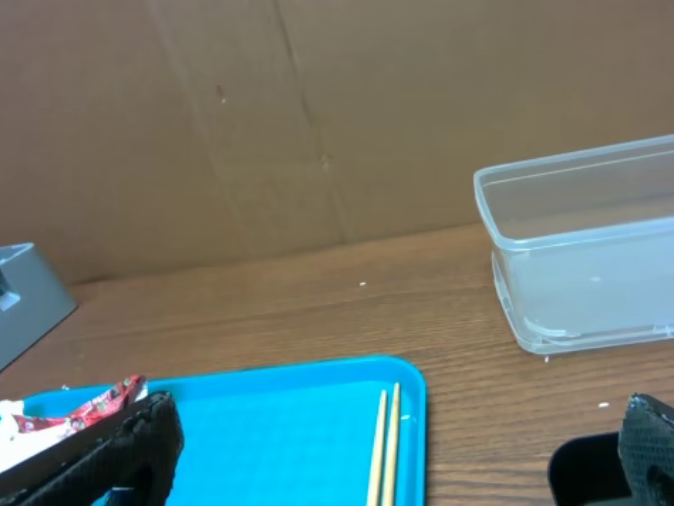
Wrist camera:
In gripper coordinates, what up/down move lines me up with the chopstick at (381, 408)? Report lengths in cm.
Move 18.3 cm down.
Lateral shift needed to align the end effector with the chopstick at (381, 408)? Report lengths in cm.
1.4 cm left or so.
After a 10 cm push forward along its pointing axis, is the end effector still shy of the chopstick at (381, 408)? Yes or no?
yes
